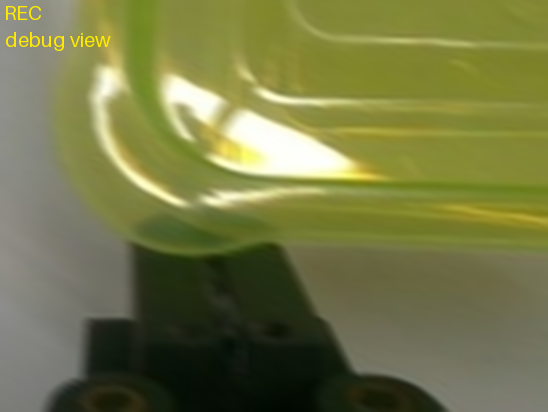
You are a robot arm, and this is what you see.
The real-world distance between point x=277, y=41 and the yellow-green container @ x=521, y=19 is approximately 4.1 centimetres.
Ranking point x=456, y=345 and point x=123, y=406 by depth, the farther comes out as point x=456, y=345.
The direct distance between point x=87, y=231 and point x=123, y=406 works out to 6.7 centimetres.
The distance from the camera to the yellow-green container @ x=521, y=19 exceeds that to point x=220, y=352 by 6.4 centimetres.
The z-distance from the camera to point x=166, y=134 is 13.0 centimetres.
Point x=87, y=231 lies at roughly 13.5 centimetres from the camera.
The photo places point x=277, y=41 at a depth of 13.8 centimetres.
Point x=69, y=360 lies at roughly 13.2 centimetres from the camera.
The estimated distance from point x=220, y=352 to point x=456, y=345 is 7.5 centimetres.
